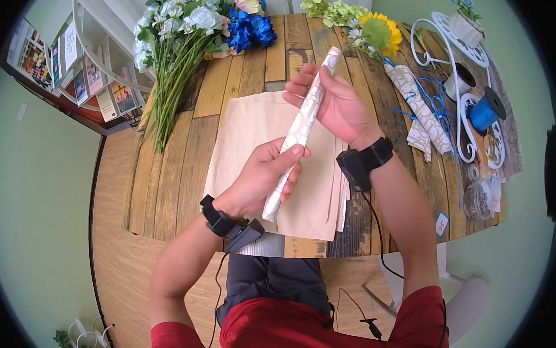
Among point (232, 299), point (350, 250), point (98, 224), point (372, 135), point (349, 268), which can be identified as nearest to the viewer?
point (372, 135)

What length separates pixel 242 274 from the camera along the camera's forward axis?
558 millimetres

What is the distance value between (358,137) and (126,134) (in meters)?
2.086

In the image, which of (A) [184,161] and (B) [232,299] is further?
(B) [232,299]

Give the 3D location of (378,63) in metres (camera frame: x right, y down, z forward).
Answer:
(0.292, -0.313, 0.418)

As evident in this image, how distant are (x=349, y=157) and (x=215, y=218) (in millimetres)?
216

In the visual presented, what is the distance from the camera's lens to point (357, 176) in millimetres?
269

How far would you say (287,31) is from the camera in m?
0.500

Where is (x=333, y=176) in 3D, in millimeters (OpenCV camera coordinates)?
(106, 4, 353)

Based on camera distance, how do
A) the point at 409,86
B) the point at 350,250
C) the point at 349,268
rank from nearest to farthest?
the point at 350,250
the point at 409,86
the point at 349,268

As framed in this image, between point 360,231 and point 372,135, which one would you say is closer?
point 372,135

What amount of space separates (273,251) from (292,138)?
0.216m

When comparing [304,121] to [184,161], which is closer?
[304,121]

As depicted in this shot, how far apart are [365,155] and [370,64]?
0.345 m

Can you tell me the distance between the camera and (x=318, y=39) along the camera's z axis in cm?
47.2

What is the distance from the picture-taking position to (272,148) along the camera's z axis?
27.4cm

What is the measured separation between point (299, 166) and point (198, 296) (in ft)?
4.019

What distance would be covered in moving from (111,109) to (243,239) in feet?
3.797

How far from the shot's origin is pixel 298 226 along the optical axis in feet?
1.136

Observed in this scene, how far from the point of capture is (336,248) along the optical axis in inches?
12.83

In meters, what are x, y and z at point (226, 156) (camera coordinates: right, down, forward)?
(-0.113, -0.038, 0.405)

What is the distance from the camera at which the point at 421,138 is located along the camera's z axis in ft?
1.097

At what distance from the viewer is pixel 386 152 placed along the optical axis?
25.6cm
